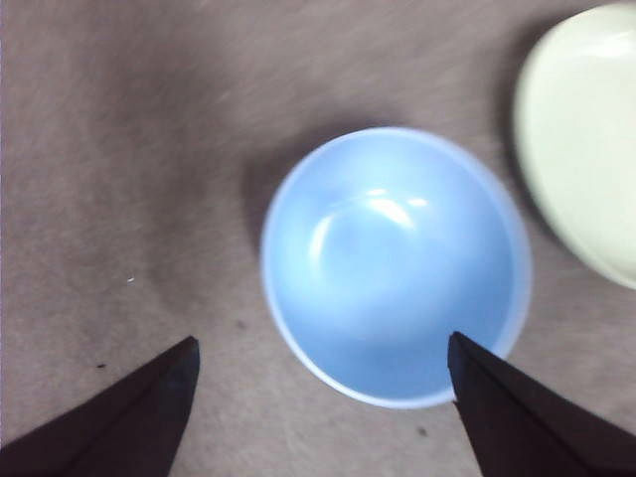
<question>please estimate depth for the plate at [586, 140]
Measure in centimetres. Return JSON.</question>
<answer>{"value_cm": 31}</answer>
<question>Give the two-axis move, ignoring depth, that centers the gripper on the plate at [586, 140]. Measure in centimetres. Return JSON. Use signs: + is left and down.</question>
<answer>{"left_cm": -18, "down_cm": -3}</answer>
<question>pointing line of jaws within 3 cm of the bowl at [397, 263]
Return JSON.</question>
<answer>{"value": false}</answer>
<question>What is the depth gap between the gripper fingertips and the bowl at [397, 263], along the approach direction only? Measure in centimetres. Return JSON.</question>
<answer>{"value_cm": 14}</answer>
